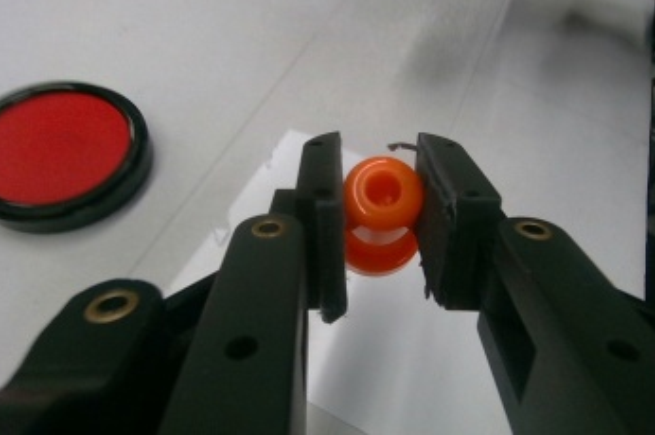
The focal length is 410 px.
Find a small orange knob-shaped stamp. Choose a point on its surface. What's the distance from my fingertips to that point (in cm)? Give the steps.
Where the fingertips would meet: pixel (368, 190), depth ~ 10.8 cm
Small orange knob-shaped stamp: pixel (381, 182), depth ~ 10.2 cm
Forward = object depth - fingertip depth = 10.2 - 10.8 = -0.6 cm
Right of the fingertips ~ 0.3 cm
Down from the fingertips ~ -0.2 cm
Distance = sqrt(forward**2 + right**2 + down**2) = sqrt((-0.6)**2 + 0.3**2 + (-0.2)**2) = 0.7 cm
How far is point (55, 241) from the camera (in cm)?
15.6
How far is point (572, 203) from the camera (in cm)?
20.5
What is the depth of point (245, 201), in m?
0.177
